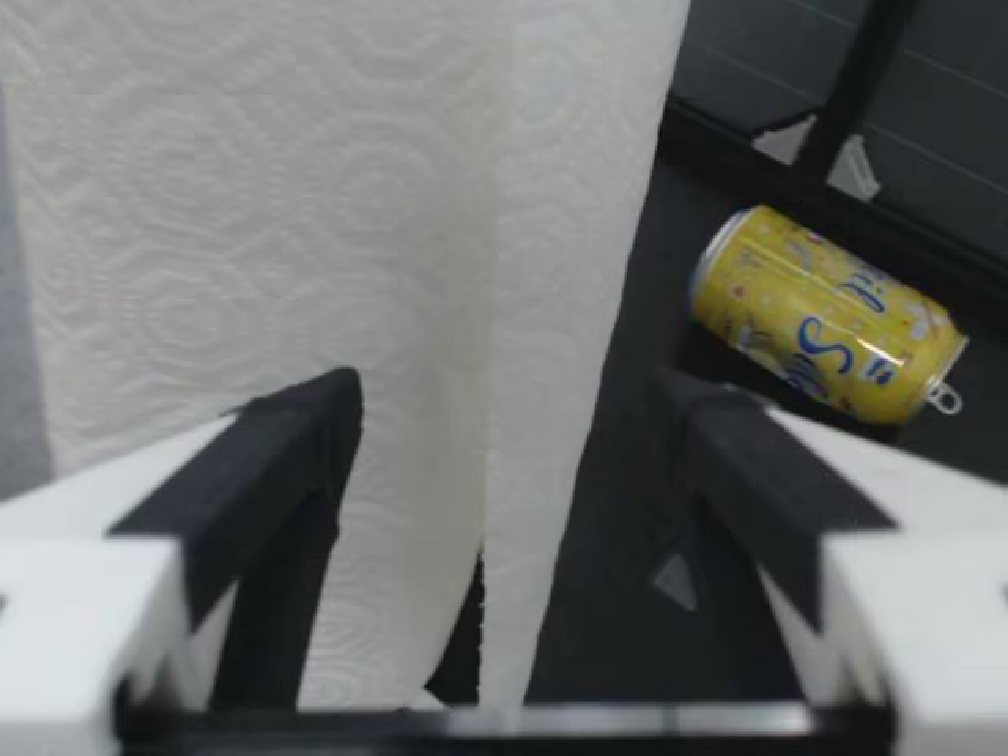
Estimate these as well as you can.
How wide is the yellow can at (848, 334) from the gripper's point of view in millimeters? 64 mm
How far into the scene is the yellow can at (848, 334), counting from the camera in millimeters? 448 mm
How far does the yellow can at (848, 334) extend at its longest in millimeters? 140 mm
